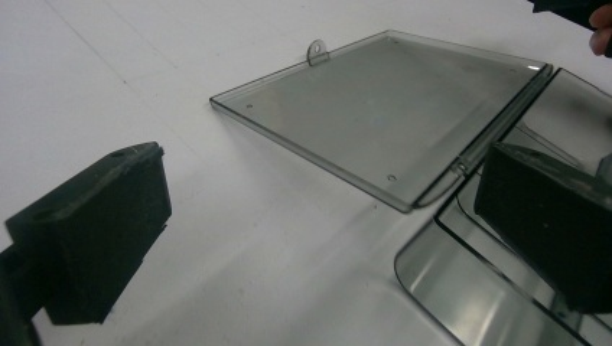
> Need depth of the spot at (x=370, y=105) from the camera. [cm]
roughly 20.7 cm
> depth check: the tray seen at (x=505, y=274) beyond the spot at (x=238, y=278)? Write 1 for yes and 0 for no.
1
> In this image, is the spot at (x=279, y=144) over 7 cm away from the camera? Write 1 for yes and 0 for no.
1
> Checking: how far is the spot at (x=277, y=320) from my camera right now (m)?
roughly 0.113 m
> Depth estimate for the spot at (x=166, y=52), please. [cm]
roughly 19.4 cm
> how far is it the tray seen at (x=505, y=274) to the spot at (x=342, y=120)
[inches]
roughly 4.6 in
